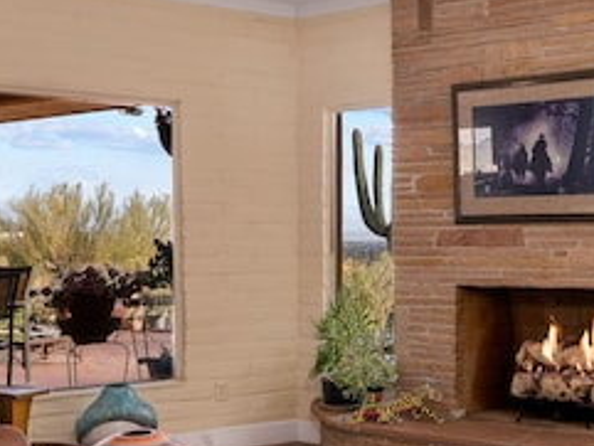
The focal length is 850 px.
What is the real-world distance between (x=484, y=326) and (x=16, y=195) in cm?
270

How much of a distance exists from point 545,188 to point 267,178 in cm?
187

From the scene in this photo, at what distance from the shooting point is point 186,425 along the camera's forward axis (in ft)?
17.0

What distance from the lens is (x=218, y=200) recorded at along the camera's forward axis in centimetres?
531

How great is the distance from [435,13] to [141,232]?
2.15 metres

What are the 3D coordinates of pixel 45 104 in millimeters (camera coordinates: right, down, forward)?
(-1347, -652, 5092)

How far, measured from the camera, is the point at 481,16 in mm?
4482

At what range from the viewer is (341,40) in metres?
5.27

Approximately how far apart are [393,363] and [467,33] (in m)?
1.89

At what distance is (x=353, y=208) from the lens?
5.34m

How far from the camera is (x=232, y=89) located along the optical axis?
5.34 metres

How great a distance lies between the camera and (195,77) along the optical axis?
5.25 metres

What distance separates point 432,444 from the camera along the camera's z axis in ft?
13.6

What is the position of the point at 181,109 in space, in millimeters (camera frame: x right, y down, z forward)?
(-647, -664, 5237)

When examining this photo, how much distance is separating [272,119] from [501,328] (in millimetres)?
1931

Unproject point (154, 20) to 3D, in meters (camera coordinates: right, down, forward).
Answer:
(-0.79, -1.16, 5.17)

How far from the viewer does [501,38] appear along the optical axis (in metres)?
4.41

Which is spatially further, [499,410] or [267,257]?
[267,257]

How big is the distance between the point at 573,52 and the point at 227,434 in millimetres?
2996
